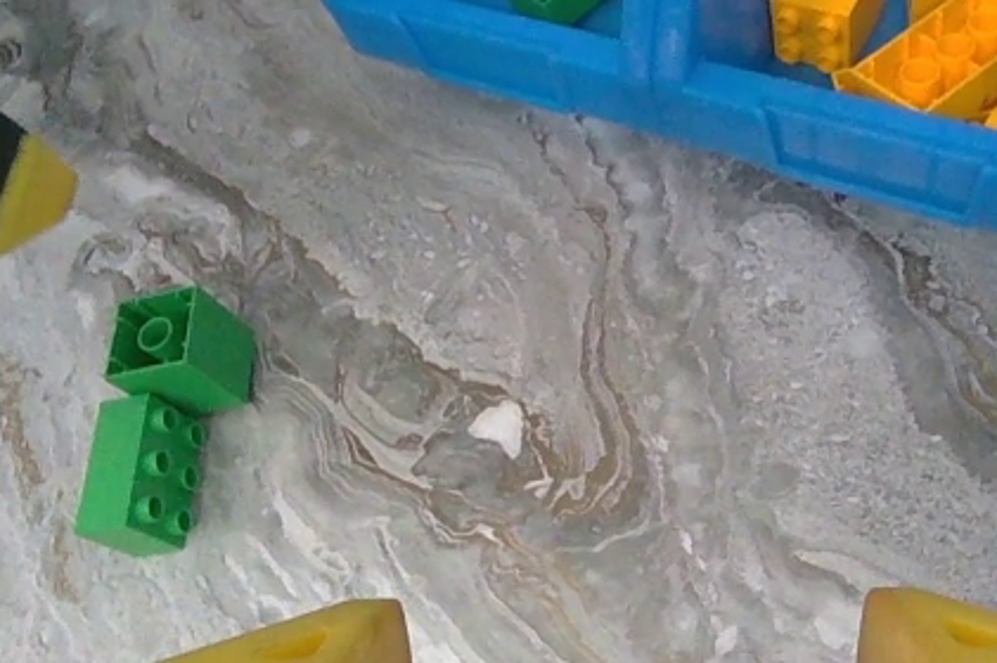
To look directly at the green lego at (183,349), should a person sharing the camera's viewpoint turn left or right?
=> left
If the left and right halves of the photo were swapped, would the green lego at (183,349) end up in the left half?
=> no
